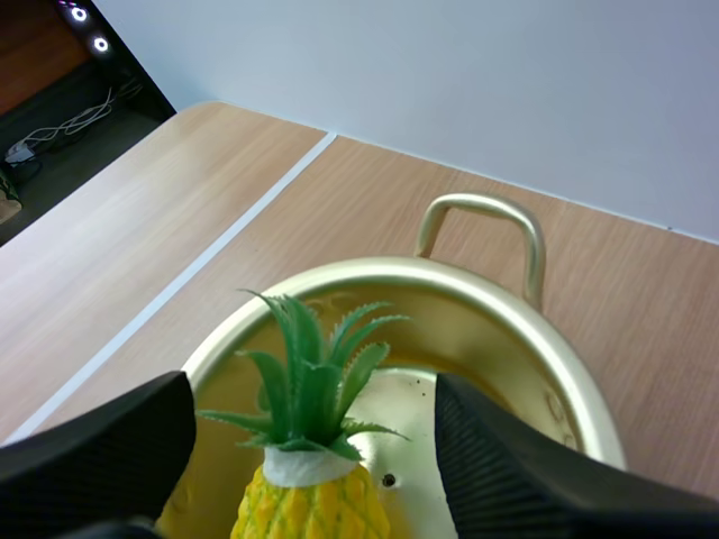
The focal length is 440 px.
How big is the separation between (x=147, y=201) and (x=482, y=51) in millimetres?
307

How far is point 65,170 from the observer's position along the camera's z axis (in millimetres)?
2045

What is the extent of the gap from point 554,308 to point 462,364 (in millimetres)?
71

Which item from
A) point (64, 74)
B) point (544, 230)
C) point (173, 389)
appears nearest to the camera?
point (173, 389)

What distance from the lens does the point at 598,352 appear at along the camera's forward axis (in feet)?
0.712

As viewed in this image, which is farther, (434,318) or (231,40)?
(231,40)

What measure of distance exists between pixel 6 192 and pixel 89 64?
719 mm

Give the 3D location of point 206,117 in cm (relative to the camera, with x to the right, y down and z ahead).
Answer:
(-16.6, -16.7, 46.0)

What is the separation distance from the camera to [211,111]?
466 mm

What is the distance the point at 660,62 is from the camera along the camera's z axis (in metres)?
0.184

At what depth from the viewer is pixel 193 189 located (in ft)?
1.263

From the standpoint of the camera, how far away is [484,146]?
11.40 inches

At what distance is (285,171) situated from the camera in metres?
0.368

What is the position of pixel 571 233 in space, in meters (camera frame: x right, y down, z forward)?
(0.127, -0.025, 0.264)

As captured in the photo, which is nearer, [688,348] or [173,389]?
[173,389]

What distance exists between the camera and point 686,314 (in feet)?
0.713

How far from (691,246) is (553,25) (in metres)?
0.143
